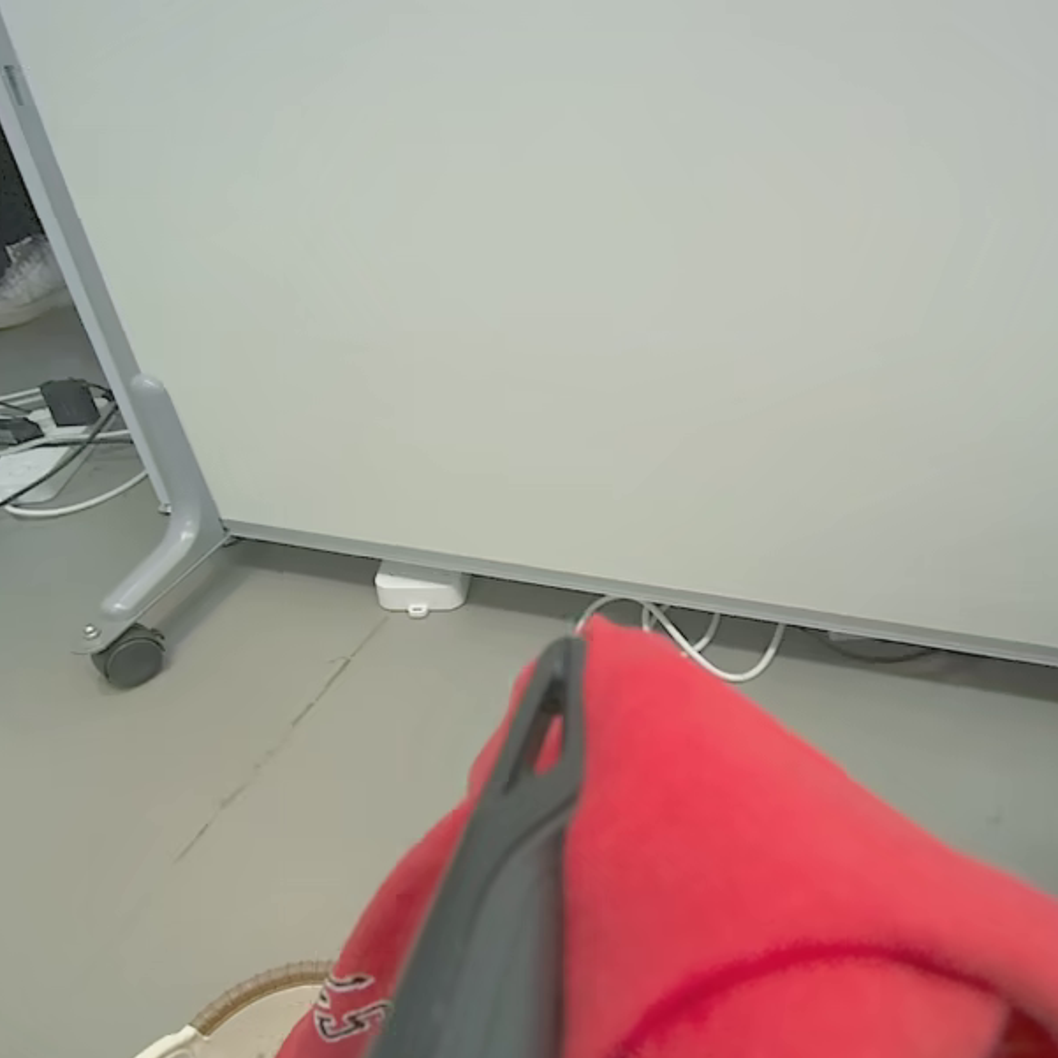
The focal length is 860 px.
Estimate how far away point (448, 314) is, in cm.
67.4
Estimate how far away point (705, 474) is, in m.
0.697
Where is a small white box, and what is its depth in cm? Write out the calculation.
Location: (421, 588)
Edges: (376, 585), (464, 599)
Span in the image = √((464 − 376)² + (599 − 585)²) = 89 px
Physical span ≈ 9.3 cm
Distance from the camera = focal length × physical span / span in the image = 860 × 9.3 / 89 = 89.9 cm
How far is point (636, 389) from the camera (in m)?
0.667
